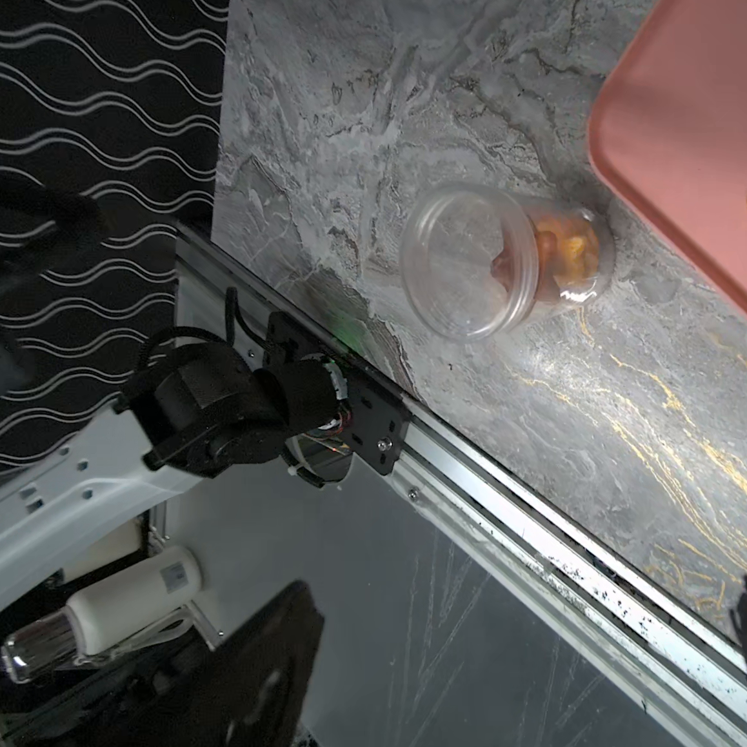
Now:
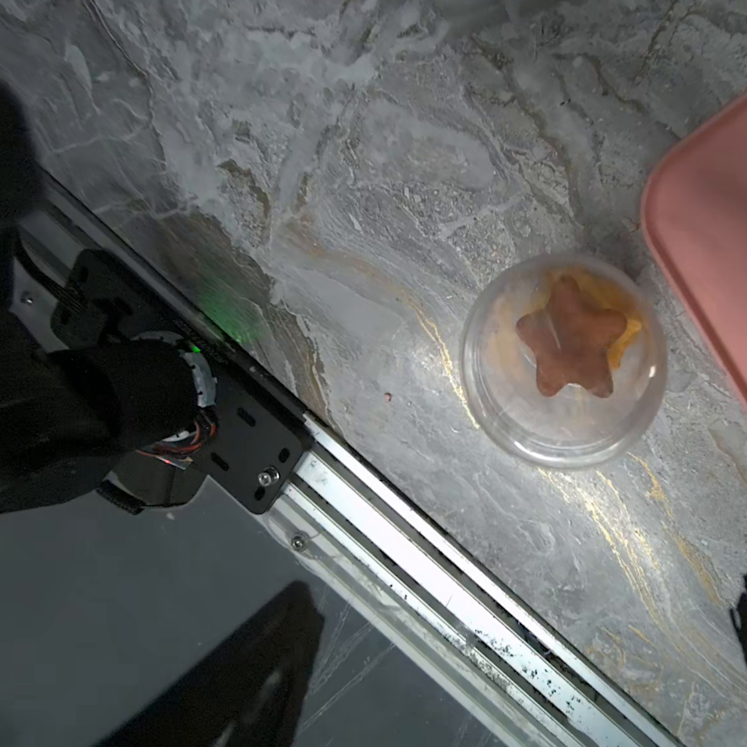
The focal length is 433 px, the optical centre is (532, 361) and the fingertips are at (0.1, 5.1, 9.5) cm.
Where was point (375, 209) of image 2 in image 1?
[416, 227]
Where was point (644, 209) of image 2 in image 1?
[590, 149]
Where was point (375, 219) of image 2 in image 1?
[417, 234]
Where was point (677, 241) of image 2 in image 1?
[627, 164]
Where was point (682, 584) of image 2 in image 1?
[720, 490]
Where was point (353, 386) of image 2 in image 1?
[427, 364]
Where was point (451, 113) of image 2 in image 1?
[448, 137]
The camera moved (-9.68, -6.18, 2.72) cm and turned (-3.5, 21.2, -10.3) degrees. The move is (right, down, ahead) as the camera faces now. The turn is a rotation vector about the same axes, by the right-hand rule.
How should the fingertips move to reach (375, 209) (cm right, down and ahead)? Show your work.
In image 1: (416, 227)
Lens distortion: small
Without the rotation = (416, 227) rotated by (3.5, -21.2, 10.3) degrees = (247, 130)
Disparity in x = 247 − 375 = -128 px
Pixels from centre = 247 − 532 = -285 px
Depth = (focal length × move right − pixels from centre × move ahead) / disparity = (433 × (-9.68) − (-285) × 2.72) / (-128) = (-4191.44 − (-775.2)) / (-128) = -3416.24 / (-128) = 26.7 cm
Right of the camera ≈ -9.6 cm
Down from the camera ≈ -8.7 cm
From the fingertips = (right, down, depth) − fingertips = (-9.6, -8.7, 26.7) − (0.1, 5.1, 9.5) = (-9.7, -13.8, 17.2) cm
Between the fingers? no
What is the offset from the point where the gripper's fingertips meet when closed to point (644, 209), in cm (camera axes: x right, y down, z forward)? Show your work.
In image 1: (590, 149)
Lens distortion: small
Without the rotation = (590, 149) rotated by (3.5, -21.2, 10.3) degrees = (469, 114)
Disparity in x = 469 − 644 = -175 px
Pixels from centre = 469 − 532 = -63 px
Depth = (focal length × move right − pixels from centre × move ahead) / disparity = (433 × (-9.68) − (-63) × 2.72) / (-175) = (-4191.44 − (-171.36)) / (-175) = -4020.08 / (-175) = 23.0 cm
Right of the camera ≈ 6.0 cm
Down from the camera ≈ -7.6 cm
From the fingertips = (right, down, depth) − fingertips = (6.0, -7.6, 23.0) − (0.1, 5.1, 9.5) = (5.9, -12.7, 13.5) cm
Between the fingers? no
